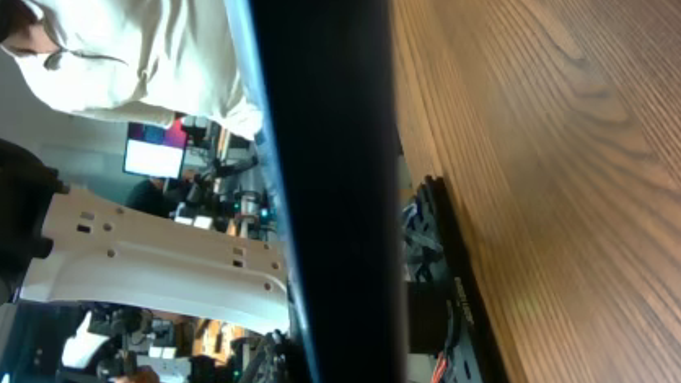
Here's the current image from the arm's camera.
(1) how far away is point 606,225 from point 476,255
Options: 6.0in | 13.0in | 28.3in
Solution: 6.0in
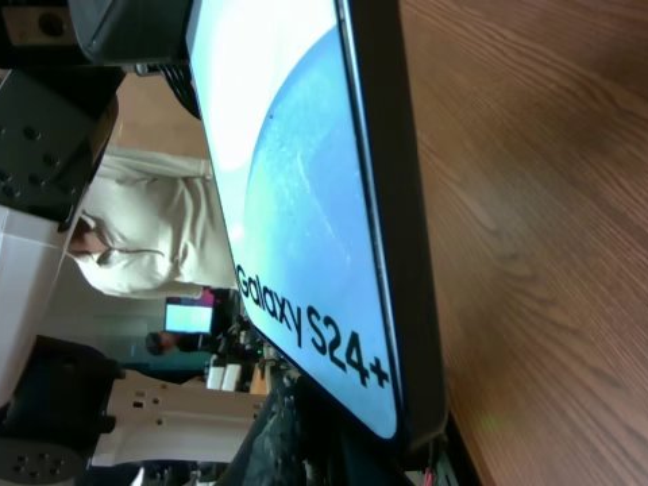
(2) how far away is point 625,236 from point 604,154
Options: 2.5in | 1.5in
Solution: 2.5in
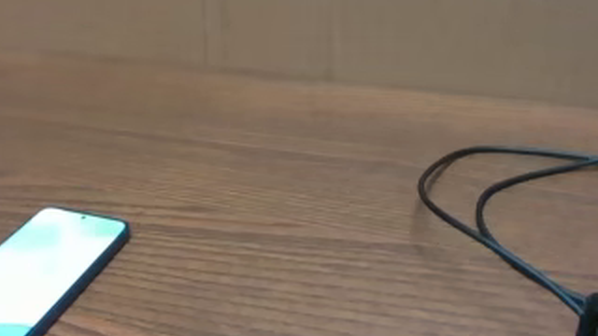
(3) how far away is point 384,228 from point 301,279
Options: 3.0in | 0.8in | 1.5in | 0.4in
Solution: 3.0in
